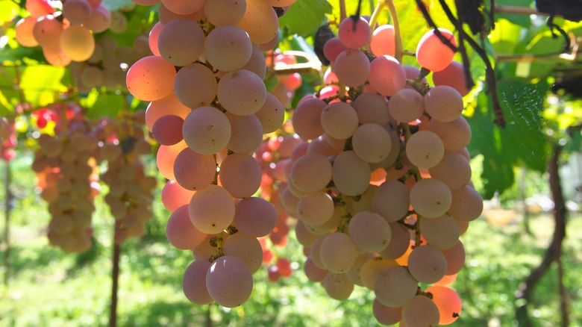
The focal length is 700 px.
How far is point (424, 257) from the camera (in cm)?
29.9
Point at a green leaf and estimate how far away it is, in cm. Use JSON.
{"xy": [512, 136], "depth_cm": 40.1}
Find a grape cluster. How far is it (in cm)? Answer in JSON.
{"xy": [68, 181], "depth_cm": 59.7}
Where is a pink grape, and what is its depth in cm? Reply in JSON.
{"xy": [229, 281], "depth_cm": 25.6}
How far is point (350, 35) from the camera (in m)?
0.307
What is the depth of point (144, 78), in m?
0.276
